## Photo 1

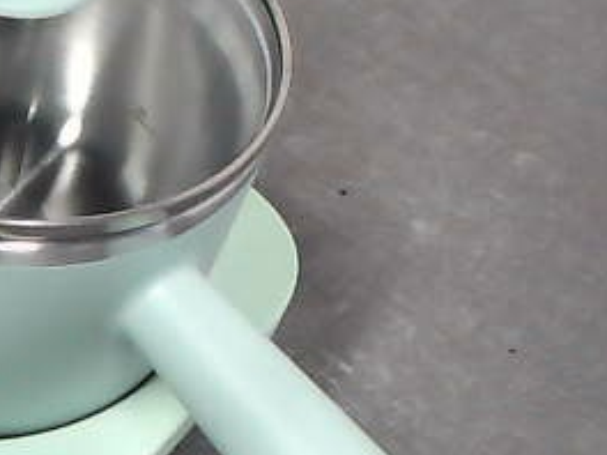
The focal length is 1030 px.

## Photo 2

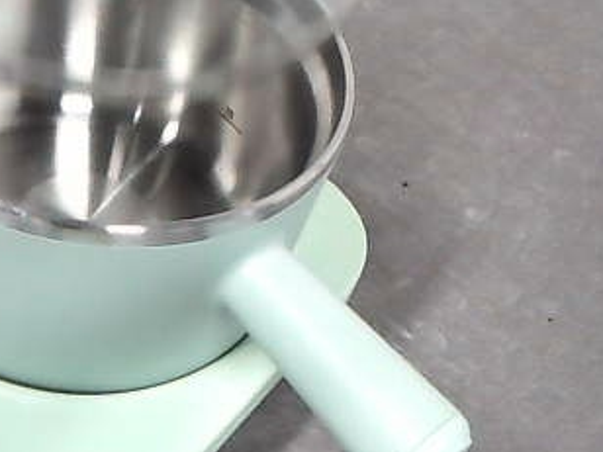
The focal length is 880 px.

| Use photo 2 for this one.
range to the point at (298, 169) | 0.272 m |
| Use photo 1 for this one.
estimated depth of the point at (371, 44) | 0.569 m |
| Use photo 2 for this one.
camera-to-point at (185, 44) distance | 0.319 m |
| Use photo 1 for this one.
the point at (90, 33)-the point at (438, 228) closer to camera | the point at (90, 33) |
